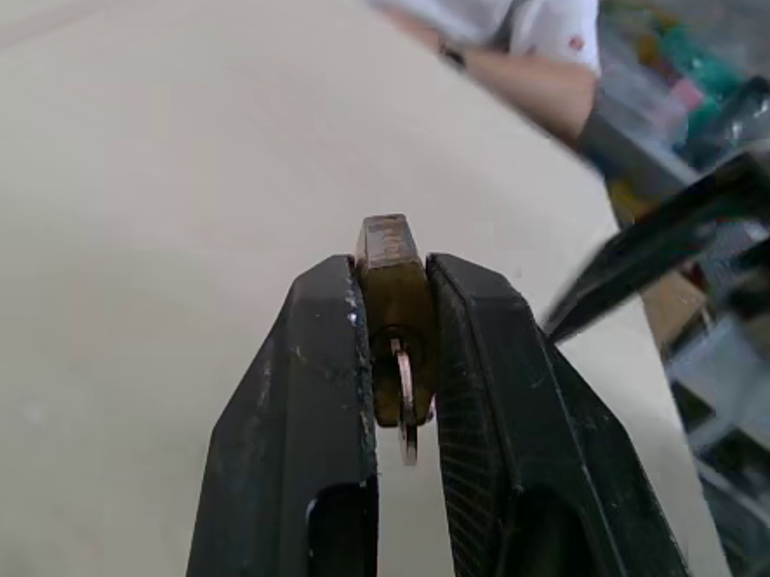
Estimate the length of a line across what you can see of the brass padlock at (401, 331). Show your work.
Real span ≈ 3.6 cm
Edge pixels: (385, 216), (417, 445)
Span in the image = √((417 - 385)² + (445 - 216)²) = 231 px
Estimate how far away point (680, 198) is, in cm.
16.8
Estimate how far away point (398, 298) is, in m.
0.091
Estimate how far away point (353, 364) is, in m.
0.069
